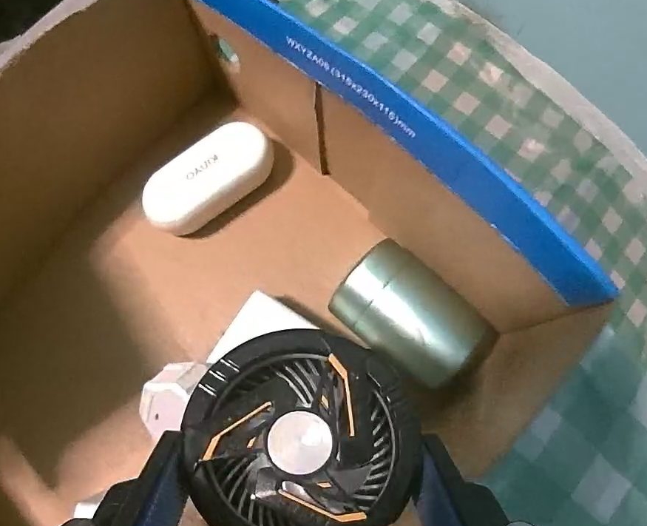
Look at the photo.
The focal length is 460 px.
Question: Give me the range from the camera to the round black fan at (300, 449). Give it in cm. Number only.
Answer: 10

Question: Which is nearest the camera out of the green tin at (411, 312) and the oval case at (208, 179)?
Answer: green tin

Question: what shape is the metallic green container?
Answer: It's a cylinder, lying on its side.

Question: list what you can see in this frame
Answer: There's a cardboard box with a blue rim, a white oval case, a green metallic cylinder, some white objects, a round black fan-like part and a checked cloth.

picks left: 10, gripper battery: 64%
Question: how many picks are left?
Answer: 10 picks

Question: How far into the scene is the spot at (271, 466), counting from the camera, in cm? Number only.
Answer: 10

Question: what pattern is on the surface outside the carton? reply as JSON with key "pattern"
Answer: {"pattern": "checked"}

